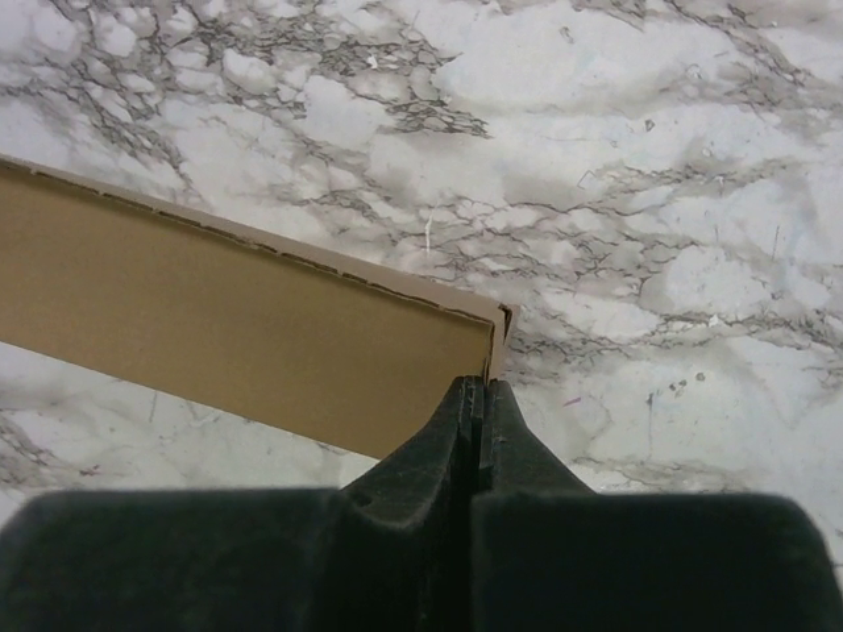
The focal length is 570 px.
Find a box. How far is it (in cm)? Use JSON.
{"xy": [319, 342], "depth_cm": 19.3}
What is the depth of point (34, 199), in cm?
19.4
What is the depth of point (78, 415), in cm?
38.3
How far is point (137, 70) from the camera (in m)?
0.378
